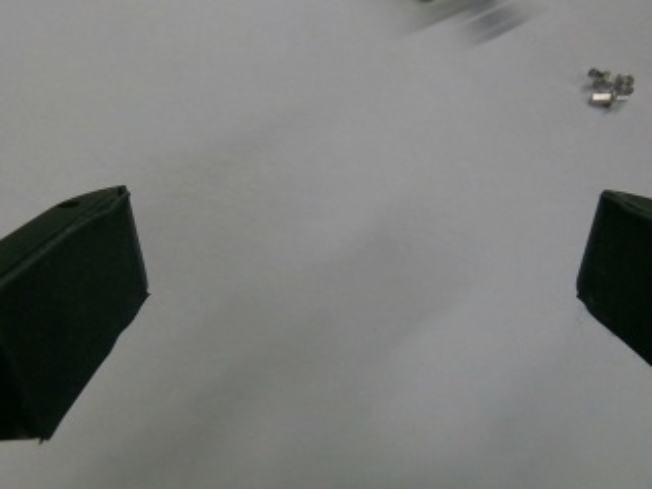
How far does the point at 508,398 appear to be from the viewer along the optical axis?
157 millimetres

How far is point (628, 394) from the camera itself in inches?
6.37

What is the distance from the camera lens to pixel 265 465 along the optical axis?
141 mm

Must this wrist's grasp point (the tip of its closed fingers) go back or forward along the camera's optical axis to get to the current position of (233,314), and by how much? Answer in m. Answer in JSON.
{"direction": "forward", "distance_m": 0.053}

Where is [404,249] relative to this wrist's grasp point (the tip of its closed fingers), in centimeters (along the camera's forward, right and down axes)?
(7.1, 2.5, 0.7)

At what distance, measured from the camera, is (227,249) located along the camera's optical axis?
172mm

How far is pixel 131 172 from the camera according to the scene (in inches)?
7.20

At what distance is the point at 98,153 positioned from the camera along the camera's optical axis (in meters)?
0.185

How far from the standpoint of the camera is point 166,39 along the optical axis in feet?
0.712

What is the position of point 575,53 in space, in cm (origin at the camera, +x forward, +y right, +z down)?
(24.1, 13.9, -10.6)

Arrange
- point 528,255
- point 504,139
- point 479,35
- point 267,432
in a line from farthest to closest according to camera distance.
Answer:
point 479,35, point 504,139, point 528,255, point 267,432

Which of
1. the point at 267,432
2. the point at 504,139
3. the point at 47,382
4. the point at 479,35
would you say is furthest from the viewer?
the point at 479,35

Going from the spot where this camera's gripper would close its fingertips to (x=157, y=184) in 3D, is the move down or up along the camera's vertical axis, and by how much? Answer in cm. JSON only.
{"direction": "up", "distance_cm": 2.0}

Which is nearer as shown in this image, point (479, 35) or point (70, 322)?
point (70, 322)

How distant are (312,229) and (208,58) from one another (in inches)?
4.12

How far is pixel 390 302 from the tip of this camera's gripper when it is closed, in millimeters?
69

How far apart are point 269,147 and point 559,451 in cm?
16.2

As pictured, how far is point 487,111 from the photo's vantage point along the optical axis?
0.216 meters

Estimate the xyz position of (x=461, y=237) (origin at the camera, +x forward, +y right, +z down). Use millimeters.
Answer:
(184, 57, -3)

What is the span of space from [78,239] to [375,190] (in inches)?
5.32

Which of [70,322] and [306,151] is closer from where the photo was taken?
[70,322]

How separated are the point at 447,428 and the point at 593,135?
0.164m

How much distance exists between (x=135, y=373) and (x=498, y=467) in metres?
0.126

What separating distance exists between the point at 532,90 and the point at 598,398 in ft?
0.498

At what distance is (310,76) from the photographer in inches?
8.47

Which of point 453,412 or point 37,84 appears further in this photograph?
point 37,84

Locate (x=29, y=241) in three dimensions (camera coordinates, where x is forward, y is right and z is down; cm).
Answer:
(6.7, -4.5, 0.0)
